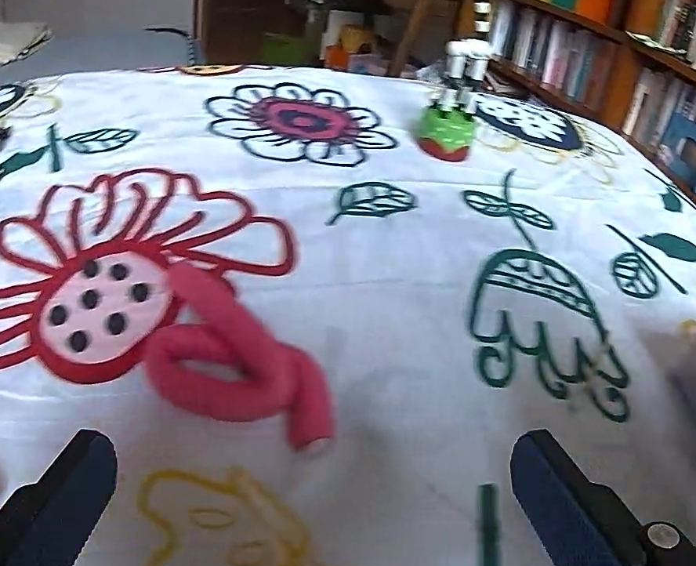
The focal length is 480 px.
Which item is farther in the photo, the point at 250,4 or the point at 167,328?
the point at 250,4

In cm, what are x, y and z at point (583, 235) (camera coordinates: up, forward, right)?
(3.5, 32.0, 17.1)

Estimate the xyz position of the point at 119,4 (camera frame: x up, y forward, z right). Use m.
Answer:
(1.946, 2.666, -1.541)

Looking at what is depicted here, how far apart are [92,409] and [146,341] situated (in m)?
0.040

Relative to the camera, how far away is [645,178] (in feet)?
1.465

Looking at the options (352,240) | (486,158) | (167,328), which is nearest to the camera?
(167,328)

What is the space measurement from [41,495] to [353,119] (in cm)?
37.1

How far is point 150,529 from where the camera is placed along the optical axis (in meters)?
0.136

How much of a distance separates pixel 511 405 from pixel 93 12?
359.8 centimetres

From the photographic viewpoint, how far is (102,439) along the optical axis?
0.097 m

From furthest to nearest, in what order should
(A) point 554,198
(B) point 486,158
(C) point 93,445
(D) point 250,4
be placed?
(D) point 250,4 → (B) point 486,158 → (A) point 554,198 → (C) point 93,445

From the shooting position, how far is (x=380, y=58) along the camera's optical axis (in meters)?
2.448

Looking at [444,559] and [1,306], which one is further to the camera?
[1,306]

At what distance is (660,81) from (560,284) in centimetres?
104.1

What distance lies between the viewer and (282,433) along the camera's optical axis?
173 millimetres

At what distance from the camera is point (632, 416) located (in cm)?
20.5

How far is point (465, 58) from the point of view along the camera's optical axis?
0.326 m

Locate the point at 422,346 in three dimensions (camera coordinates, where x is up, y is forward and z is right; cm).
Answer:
(-2.9, 21.7, 3.4)

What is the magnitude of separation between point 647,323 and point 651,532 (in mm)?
236

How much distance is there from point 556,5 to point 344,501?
1571mm

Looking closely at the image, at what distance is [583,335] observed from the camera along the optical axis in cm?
24.3

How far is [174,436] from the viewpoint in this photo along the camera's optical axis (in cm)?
16.3
